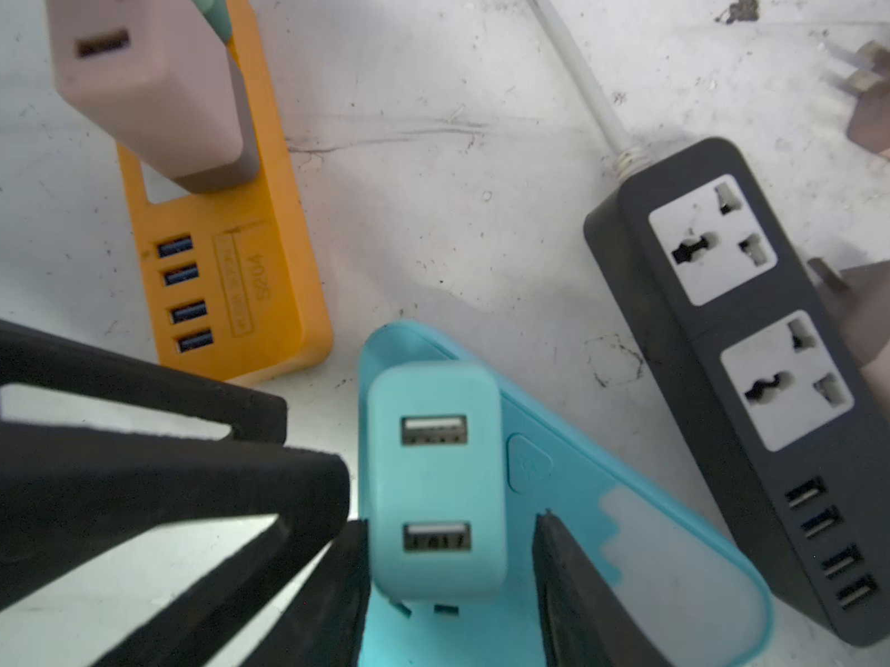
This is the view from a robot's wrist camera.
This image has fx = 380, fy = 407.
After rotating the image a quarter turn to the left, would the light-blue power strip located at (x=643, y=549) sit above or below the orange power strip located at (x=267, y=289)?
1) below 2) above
2
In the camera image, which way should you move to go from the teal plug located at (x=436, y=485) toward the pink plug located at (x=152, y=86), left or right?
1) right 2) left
2
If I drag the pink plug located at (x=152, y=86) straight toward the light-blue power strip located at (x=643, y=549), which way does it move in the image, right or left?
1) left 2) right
2
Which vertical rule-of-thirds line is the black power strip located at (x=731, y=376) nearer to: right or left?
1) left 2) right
2
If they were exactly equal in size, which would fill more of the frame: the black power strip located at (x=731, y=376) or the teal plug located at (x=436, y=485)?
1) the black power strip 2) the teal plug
2
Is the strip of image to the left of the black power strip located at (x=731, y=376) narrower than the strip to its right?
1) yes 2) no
2
